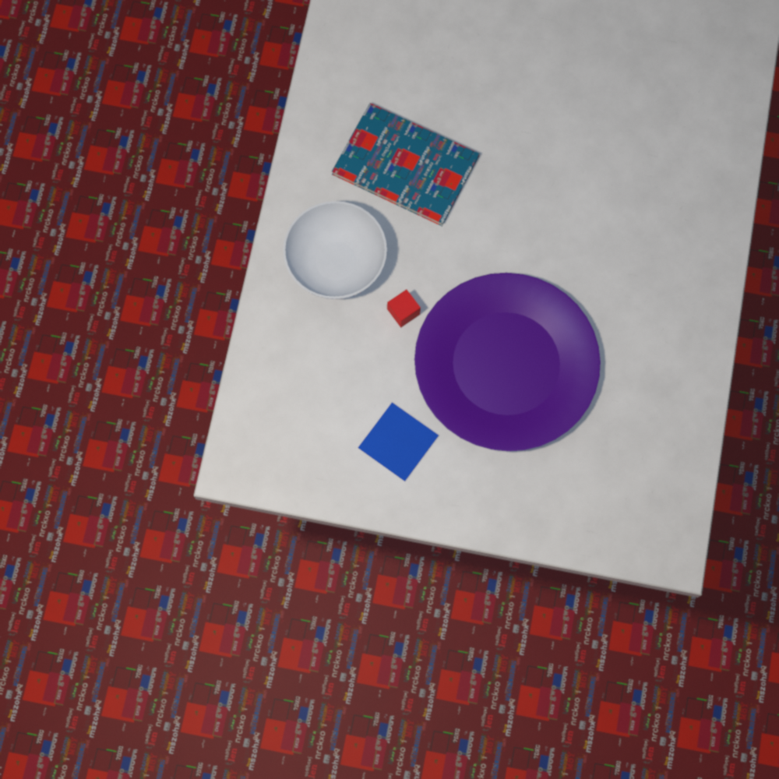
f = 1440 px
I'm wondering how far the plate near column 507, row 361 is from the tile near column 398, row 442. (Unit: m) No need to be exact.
Estimated: 0.2m.
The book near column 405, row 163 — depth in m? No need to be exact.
The camera is 2.2m from the book near column 405, row 163.
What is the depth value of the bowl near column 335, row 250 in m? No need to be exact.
Around 2.1m.
